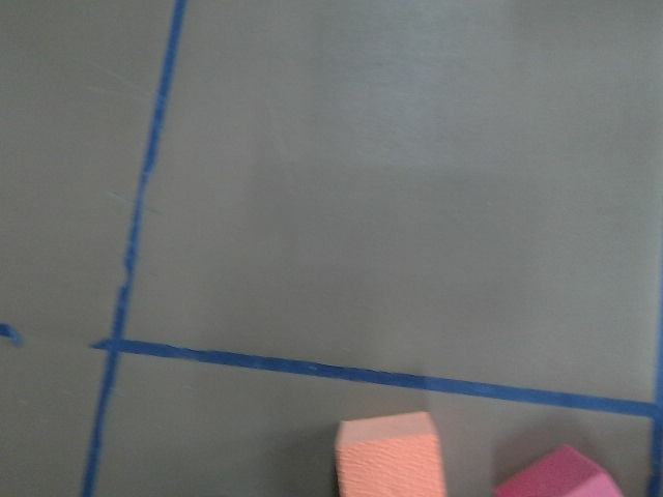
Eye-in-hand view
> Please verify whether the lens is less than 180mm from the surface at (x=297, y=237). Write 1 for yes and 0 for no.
0
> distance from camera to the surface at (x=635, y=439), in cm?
33.3
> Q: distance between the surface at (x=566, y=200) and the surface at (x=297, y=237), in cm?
20.3
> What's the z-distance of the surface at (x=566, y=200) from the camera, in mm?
357
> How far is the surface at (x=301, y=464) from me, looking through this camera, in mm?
349
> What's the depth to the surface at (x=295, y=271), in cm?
36.7
